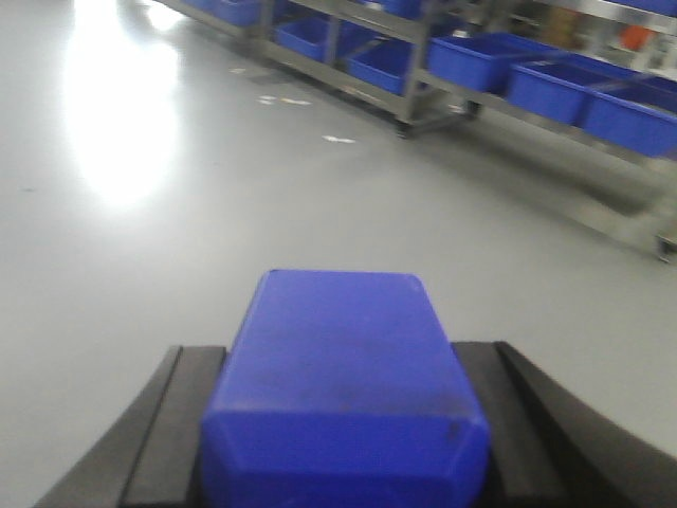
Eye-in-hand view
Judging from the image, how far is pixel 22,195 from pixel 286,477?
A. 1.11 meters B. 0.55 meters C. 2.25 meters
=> C. 2.25 meters
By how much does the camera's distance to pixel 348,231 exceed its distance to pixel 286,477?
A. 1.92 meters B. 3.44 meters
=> A. 1.92 meters
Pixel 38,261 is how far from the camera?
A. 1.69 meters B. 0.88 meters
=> A. 1.69 meters
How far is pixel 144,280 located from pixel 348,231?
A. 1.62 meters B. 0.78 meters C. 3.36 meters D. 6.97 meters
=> B. 0.78 meters
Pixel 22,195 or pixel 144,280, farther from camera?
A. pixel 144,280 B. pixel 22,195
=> B. pixel 22,195
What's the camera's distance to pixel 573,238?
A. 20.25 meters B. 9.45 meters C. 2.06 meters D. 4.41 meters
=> C. 2.06 meters
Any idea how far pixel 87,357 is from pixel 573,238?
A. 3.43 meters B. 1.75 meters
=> B. 1.75 meters
